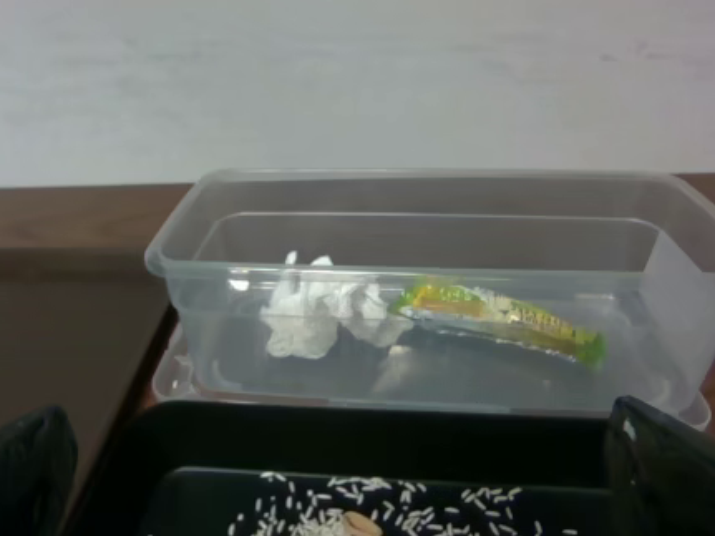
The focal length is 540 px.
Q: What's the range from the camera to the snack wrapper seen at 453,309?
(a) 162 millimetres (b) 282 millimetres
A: (b)
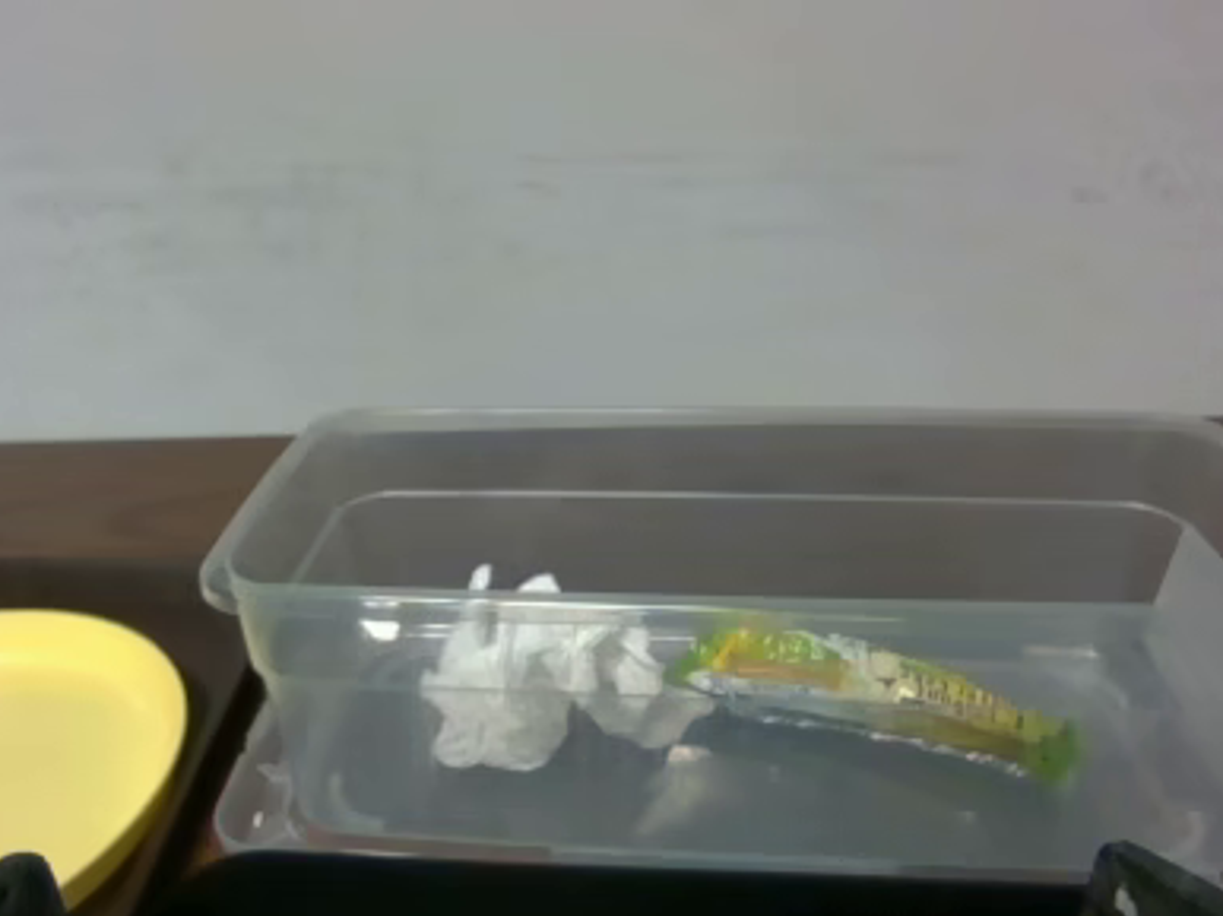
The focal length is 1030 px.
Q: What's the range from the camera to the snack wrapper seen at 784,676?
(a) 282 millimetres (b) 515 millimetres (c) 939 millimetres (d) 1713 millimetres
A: (a)
